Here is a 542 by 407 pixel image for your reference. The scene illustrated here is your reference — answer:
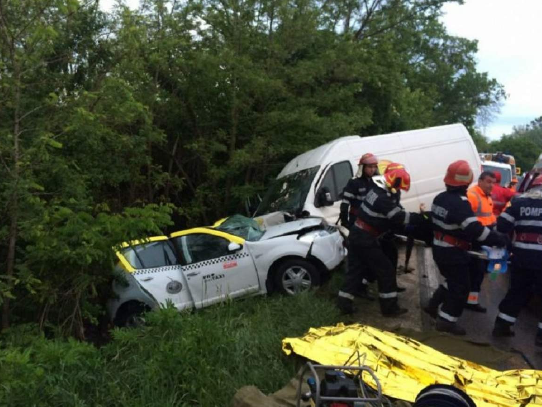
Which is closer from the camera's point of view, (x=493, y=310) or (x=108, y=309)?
(x=493, y=310)

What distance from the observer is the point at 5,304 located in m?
6.21

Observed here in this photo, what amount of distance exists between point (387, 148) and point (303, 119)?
7.37ft

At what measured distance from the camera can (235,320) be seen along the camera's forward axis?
5.58 meters

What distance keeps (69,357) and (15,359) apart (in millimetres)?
412

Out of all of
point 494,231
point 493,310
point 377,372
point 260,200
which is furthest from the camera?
point 260,200

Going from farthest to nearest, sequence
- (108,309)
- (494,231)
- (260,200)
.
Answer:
1. (260,200)
2. (108,309)
3. (494,231)

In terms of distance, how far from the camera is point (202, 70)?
37.7ft

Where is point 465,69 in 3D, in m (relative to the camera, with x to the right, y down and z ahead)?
(11.72, -8.12, 32.49)

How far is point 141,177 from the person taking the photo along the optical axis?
1169cm

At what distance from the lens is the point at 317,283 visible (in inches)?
287

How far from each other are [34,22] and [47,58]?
0.82 m

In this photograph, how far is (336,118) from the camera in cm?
1243

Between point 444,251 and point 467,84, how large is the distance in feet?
97.4

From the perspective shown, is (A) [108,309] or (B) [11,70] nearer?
(B) [11,70]

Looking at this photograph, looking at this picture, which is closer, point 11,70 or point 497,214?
point 11,70

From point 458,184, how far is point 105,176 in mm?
6735

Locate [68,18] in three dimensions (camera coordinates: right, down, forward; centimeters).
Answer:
(-251, -229, 663)

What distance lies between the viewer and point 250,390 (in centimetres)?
372

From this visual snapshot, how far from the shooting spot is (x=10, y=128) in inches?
247

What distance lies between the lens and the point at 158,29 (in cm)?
1115

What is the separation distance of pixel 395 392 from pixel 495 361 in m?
1.51

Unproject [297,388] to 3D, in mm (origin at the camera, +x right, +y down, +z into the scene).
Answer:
(186, 1316, 3816)
